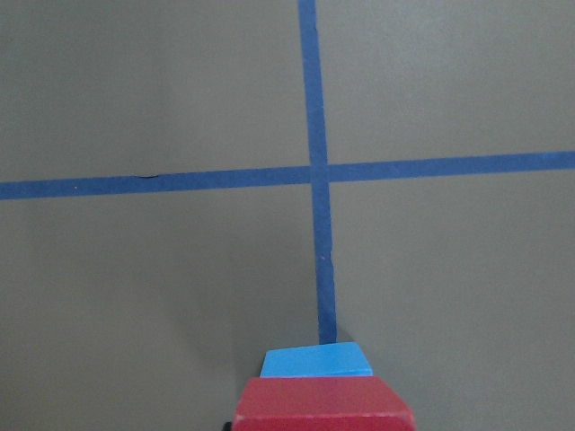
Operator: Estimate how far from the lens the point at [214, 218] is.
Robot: 0.233m
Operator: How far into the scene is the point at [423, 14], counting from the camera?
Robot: 0.235m
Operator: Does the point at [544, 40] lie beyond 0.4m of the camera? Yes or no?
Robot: No
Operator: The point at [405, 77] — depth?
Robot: 0.234m
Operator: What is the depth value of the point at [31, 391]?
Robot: 0.232m
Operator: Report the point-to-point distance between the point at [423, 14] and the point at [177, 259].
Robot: 0.195m
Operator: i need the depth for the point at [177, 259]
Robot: 0.233m
